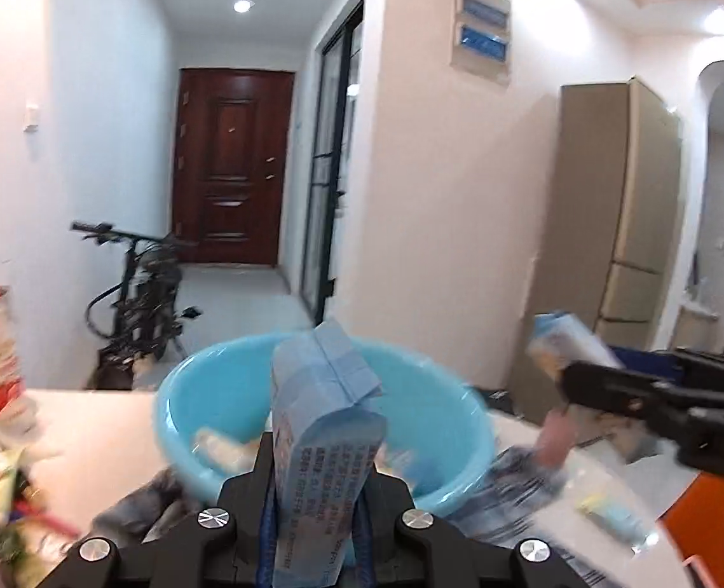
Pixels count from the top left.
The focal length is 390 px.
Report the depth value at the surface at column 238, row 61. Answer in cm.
Roughly 333.5 centimeters
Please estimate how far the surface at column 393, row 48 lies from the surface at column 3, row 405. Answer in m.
Roughly 1.668 meters
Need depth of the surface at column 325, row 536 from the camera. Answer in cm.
Roughly 8.9 centimeters
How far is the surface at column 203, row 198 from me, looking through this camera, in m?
Roughly 3.669 meters
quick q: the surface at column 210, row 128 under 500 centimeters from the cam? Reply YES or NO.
YES
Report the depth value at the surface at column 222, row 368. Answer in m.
Roughly 0.388 meters
